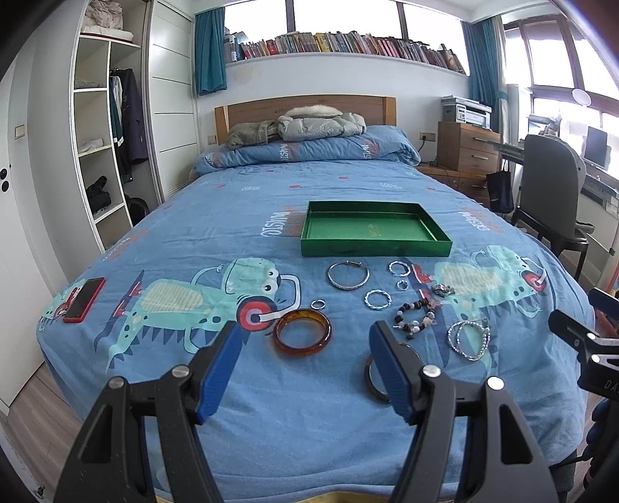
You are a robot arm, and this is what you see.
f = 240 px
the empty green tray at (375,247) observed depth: 0.42 m
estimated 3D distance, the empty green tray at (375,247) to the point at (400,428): 0.31 m
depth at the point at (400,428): 0.18 m
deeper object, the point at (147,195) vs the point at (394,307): the point at (147,195)
